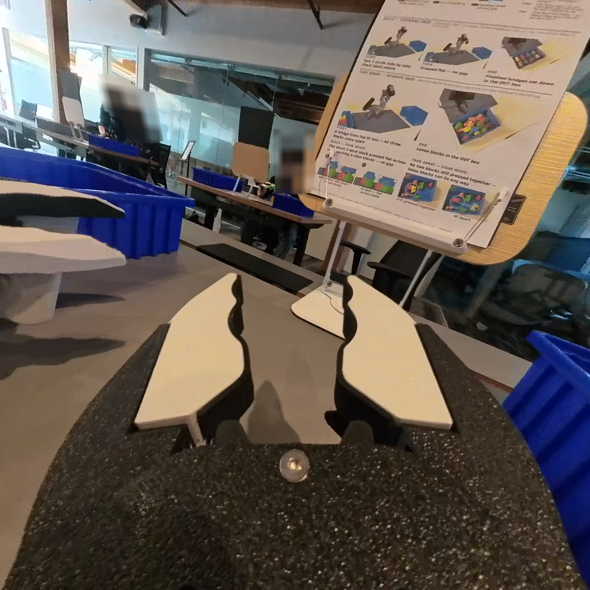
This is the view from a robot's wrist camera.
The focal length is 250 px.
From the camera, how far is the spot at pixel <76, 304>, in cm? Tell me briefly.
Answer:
The depth of the spot at pixel <76, 304> is 26.0 cm.
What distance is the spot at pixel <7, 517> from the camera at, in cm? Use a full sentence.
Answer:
The camera is separated from the spot at pixel <7, 517> by 11.5 cm.
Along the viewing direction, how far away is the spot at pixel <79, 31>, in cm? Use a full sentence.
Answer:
In this image, the depth of the spot at pixel <79, 31> is roughly 483.7 cm.
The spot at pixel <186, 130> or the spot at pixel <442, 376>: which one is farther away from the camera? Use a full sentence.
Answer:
Between the spot at pixel <186, 130> and the spot at pixel <442, 376>, the greater distance from the camera belongs to the spot at pixel <186, 130>.
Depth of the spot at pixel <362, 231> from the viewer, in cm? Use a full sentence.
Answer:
The z-distance from the camera to the spot at pixel <362, 231> is 363.3 cm.
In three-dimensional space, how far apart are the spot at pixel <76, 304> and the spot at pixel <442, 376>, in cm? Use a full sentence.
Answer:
The straight-line distance between the spot at pixel <76, 304> and the spot at pixel <442, 376> is 33.2 cm.
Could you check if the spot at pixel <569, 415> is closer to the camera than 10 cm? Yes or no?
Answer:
no
